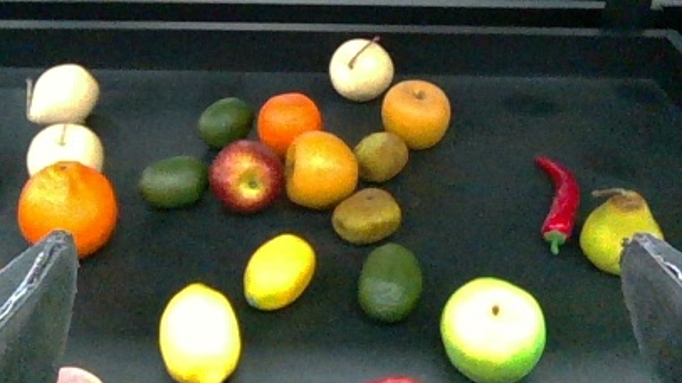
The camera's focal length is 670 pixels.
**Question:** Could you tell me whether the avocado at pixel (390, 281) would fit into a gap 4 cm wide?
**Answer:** nope

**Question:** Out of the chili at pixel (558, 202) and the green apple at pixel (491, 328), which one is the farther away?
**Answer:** the chili

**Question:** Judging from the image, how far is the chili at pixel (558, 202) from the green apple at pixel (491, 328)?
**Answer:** 24 cm

